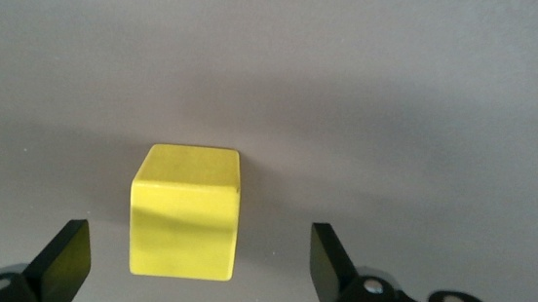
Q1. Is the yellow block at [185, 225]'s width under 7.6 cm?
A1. Yes

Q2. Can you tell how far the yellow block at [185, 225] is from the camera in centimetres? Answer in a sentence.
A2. The image puts the yellow block at [185, 225] at a depth of 17.3 cm.

